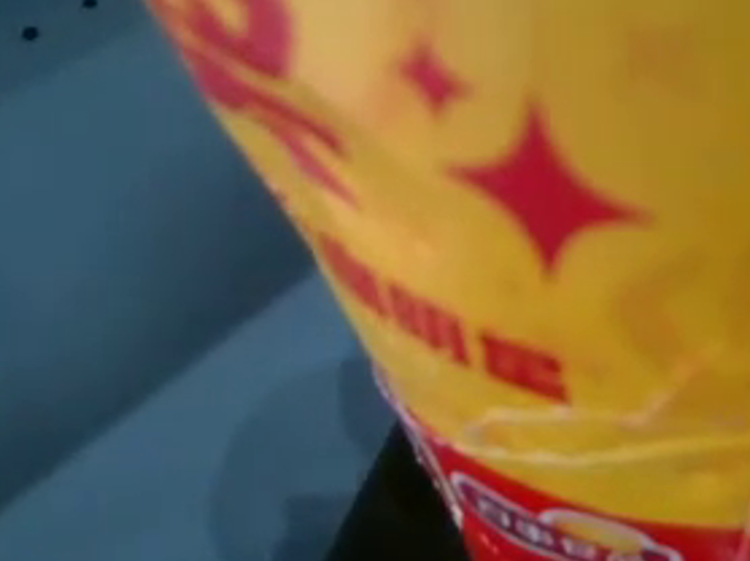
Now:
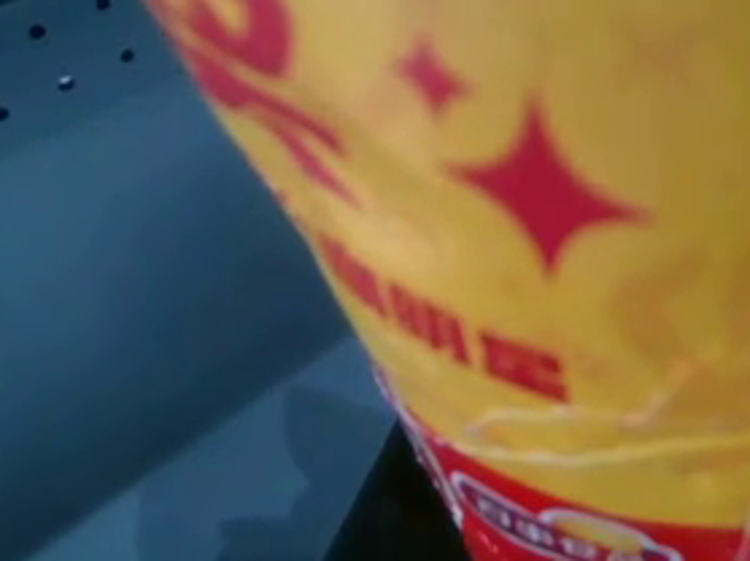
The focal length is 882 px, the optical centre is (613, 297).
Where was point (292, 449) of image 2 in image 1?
[278, 376]
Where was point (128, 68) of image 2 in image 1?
[93, 15]
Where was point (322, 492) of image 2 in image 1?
[310, 416]
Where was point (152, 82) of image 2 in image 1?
[121, 29]
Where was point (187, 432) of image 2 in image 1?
[172, 367]
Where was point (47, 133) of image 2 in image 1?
[16, 85]
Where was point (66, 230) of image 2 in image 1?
[40, 178]
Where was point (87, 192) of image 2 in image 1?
[60, 140]
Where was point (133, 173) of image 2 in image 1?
[105, 118]
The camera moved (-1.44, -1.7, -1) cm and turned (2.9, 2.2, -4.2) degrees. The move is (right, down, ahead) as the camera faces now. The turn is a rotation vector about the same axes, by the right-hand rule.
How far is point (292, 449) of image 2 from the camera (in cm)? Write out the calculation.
Same point in image 1: (278, 376)
Lens distortion: small
Without the rotation = (278, 376) rotated by (-2.9, -2.2, 4.2) degrees = (230, 396)
Shift in x = 230 − 292 = -62 px
Pixels from centre = 230 − 613 = -383 px
Depth = (focal length × move right − pixels from centre × move ahead) ÷ shift = (882 × (-1.44) − (-383) × (-1)) ÷ (-62) = (-1270.08 − 383) ÷ (-62) = -1653.08 ÷ (-62) = 26.7 cm
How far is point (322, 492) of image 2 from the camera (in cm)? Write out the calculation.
Same point in image 1: (310, 416)
Lens distortion: small
Without the rotation = (310, 416) rotated by (-2.9, -2.2, 4.2) degrees = (259, 439)
Shift in x = 259 − 322 = -63 px
Pixels from centre = 259 − 613 = -354 px
Depth = (focal length × move right − pixels from centre × move ahead) ÷ shift = (882 × (-1.44) − (-354) × (-1)) ÷ (-63) = (-1270.08 − 354) ÷ (-63) = -1624.08 ÷ (-63) = 25.8 cm
